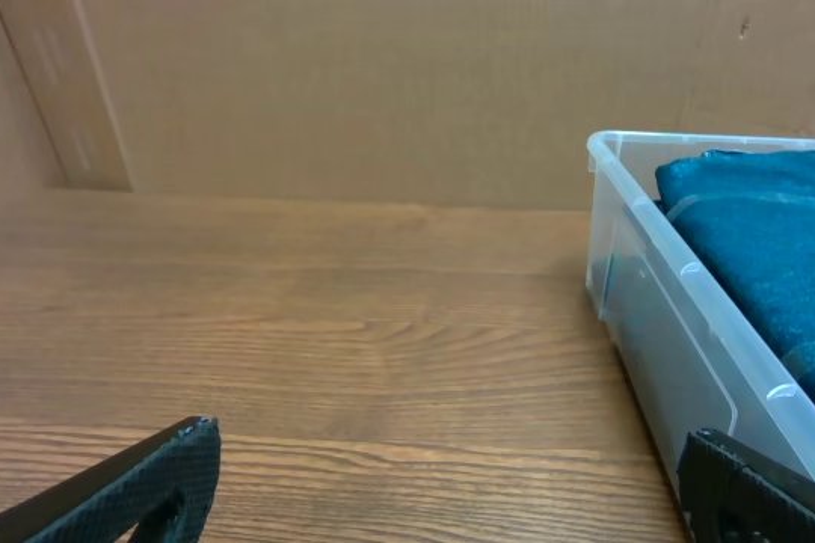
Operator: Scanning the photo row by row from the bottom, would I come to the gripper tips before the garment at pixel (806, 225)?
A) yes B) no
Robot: A) yes
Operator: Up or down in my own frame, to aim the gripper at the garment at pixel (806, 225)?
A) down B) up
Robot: A) down
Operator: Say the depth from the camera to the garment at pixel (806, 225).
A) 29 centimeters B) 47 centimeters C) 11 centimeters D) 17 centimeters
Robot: A) 29 centimeters
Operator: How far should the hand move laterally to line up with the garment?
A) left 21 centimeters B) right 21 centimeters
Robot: B) right 21 centimeters
